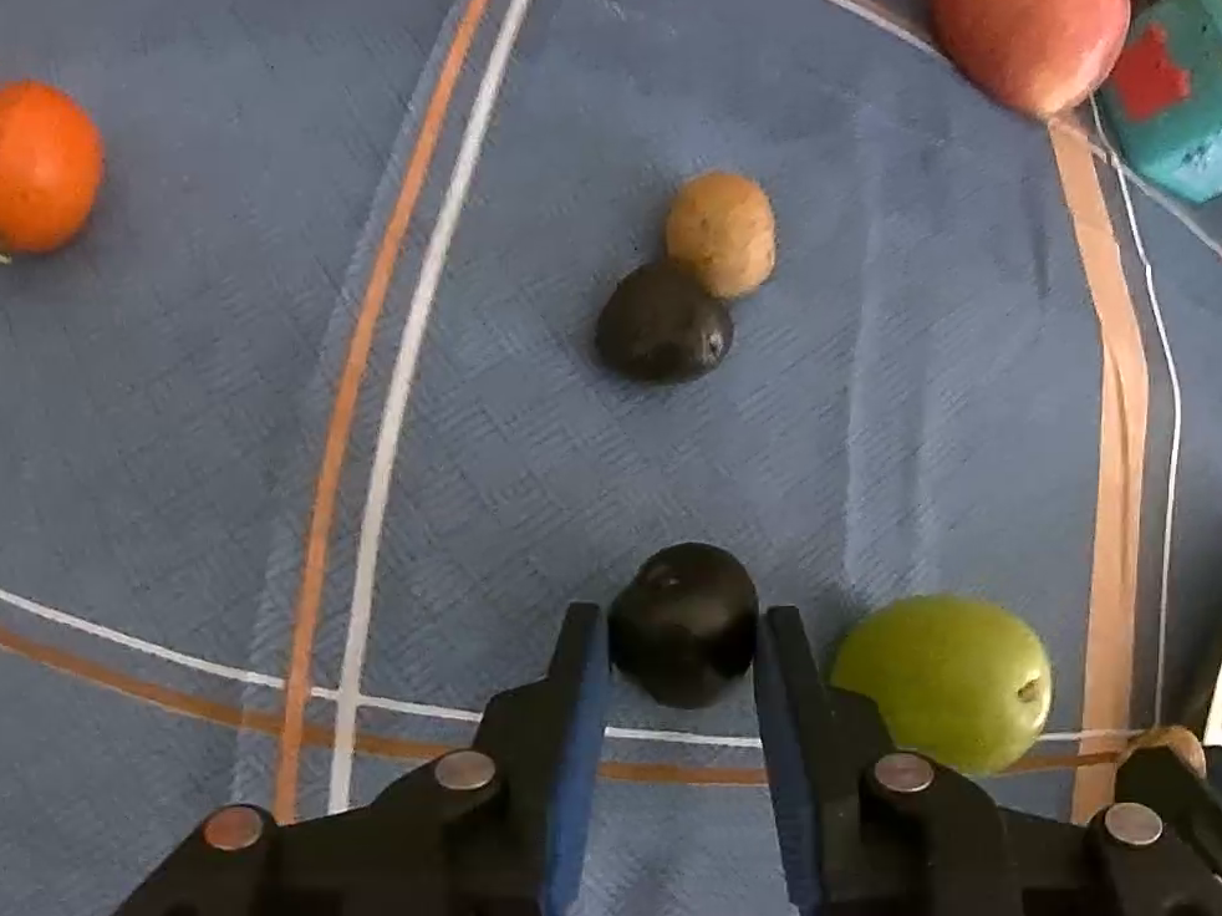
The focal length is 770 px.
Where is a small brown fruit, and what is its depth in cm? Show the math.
Pixel: (718, 224)
Opposite edges: (665, 235), (774, 235)
Apparent size = 774 - 665 = 109 px
True size: about 2.3 cm
Distance = focal length * true size / apparent size = 770 * 2.3 / 109 = 16.2 cm
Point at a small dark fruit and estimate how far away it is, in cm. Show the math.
Pixel: (683, 624)
Opposite edges: (638, 684), (740, 563)
Apparent size = sqrt((740 - 638)^2 + (684 - 563)^2) = 158 px
True size: about 2.7 cm
Distance = focal length * true size / apparent size = 770 * 2.7 / 158 = 13.2 cm
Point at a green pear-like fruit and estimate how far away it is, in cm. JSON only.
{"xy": [960, 680], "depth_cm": 12.4}
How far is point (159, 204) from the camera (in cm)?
12.8
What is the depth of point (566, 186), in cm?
16.5
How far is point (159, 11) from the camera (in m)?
0.135
